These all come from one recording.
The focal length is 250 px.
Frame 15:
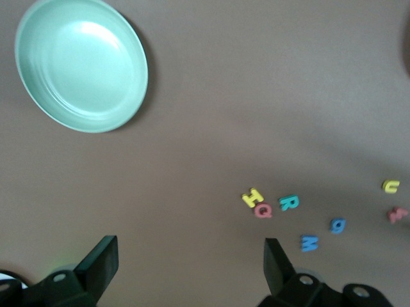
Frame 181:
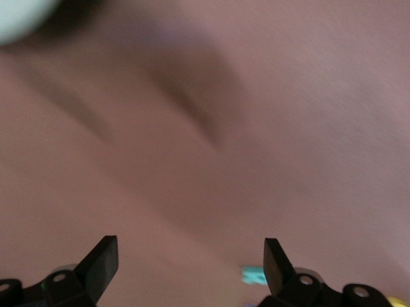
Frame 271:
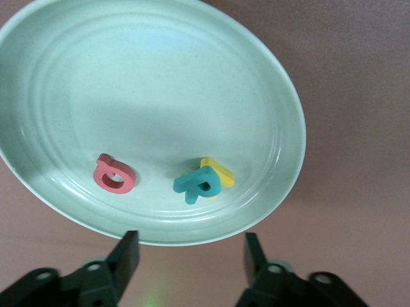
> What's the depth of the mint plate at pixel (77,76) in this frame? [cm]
15.2
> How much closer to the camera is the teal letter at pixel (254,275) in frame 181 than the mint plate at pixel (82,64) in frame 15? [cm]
7.8
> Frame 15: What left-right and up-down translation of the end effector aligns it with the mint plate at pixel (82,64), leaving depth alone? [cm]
19.0 to the left, 18.8 up
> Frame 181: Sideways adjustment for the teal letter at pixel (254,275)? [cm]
7.1 to the right
